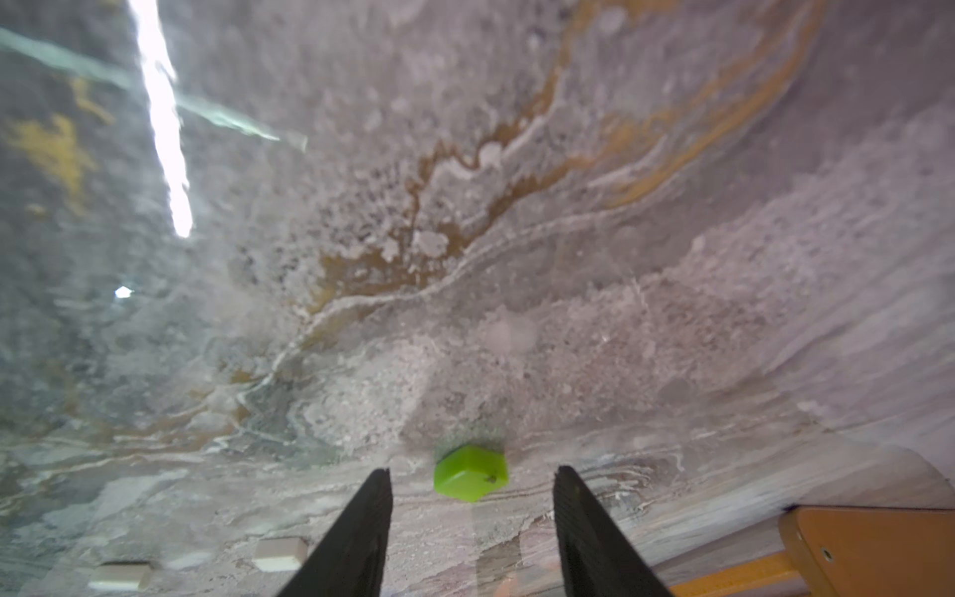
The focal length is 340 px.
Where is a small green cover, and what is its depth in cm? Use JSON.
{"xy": [472, 469], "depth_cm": 10.0}
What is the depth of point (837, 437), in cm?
12.5
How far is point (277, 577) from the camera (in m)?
0.190
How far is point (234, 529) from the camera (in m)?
0.135
